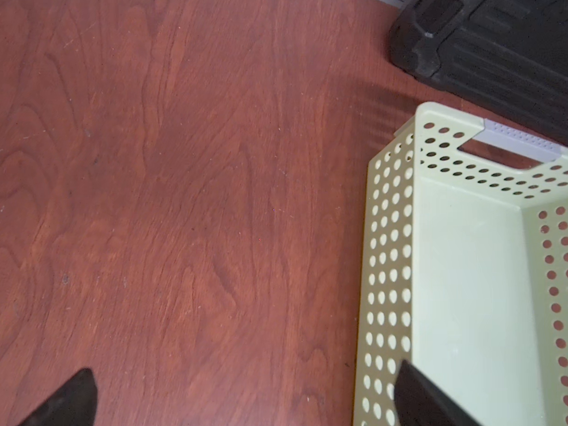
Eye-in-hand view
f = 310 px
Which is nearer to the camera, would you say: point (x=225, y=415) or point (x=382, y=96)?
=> Point (x=225, y=415).
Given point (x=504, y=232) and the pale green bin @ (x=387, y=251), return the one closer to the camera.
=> The pale green bin @ (x=387, y=251).
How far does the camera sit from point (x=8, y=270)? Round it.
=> 0.21 m.
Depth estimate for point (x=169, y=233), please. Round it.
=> 0.26 m.
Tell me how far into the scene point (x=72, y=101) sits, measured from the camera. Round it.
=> 0.26 m.
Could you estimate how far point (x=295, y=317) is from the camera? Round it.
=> 0.28 m.
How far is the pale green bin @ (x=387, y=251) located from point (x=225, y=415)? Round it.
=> 0.18 m.
